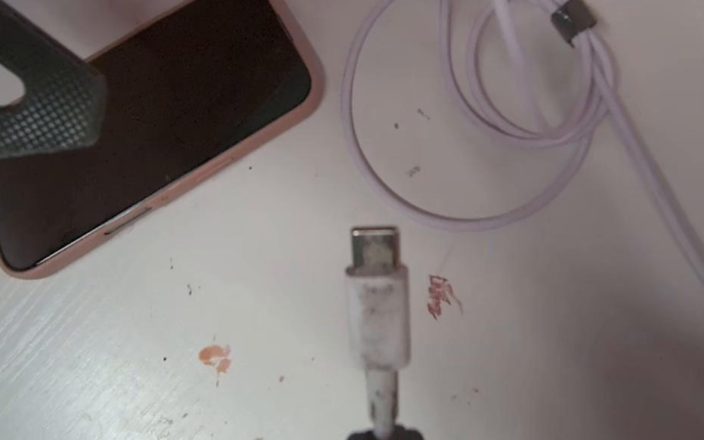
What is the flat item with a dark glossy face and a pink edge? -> A phone in a pink case
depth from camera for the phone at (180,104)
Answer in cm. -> From the look of it, the phone at (180,104) is 22.6cm from the camera.
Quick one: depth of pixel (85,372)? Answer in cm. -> The picture puts pixel (85,372) at a depth of 21.7cm.
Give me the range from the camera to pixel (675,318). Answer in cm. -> Along the camera's viewing axis, pixel (675,318) is 19.7cm out.
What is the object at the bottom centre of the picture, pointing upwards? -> A white USB-C connector
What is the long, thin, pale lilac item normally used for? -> It is normally used to charge a device or transfer data.
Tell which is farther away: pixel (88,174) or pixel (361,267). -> Of pixel (88,174) and pixel (361,267), the one sitting further away is pixel (88,174).
